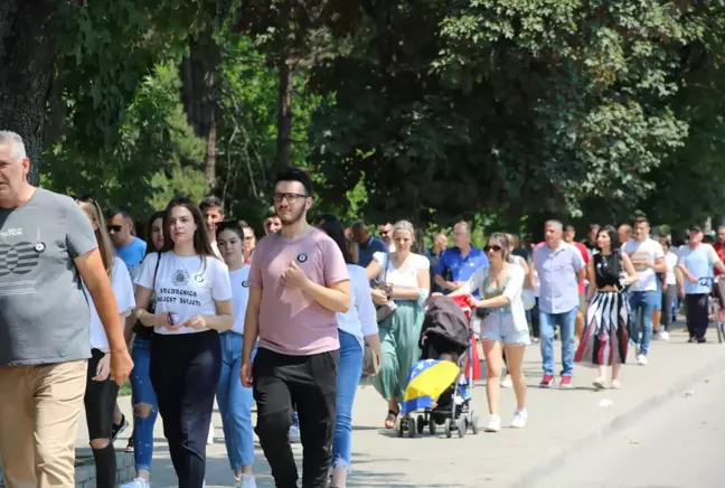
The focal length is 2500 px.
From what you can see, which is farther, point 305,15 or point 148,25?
point 305,15

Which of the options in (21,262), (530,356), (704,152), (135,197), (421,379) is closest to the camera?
(21,262)

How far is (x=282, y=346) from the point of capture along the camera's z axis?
1191 cm

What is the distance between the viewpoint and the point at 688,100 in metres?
54.7

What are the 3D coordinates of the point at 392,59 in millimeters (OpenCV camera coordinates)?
(475, -2947, 40053)

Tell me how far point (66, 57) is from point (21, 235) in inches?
171

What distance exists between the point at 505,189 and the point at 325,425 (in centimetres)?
2738

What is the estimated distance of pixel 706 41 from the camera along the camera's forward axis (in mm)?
51862

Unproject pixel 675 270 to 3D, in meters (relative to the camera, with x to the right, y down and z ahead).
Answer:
(5.15, 0.43, 41.19)

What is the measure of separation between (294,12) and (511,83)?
52.4 feet

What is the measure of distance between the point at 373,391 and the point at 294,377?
47.2 ft

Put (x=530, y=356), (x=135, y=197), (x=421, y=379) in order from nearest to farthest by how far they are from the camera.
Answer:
1. (x=421, y=379)
2. (x=530, y=356)
3. (x=135, y=197)

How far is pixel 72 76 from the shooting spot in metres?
14.6

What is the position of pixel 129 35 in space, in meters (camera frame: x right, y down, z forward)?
(-1.27, -1.13, 13.59)

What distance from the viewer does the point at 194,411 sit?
12.7 meters

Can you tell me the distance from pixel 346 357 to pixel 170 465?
2.41 m

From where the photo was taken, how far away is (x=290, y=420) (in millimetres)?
11785

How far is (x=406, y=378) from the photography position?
2091 cm

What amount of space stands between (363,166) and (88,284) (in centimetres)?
3160

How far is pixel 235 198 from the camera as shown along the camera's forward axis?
6357cm

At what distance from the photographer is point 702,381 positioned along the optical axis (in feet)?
94.6

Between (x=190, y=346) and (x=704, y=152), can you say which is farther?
(x=704, y=152)

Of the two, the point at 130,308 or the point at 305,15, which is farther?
the point at 305,15
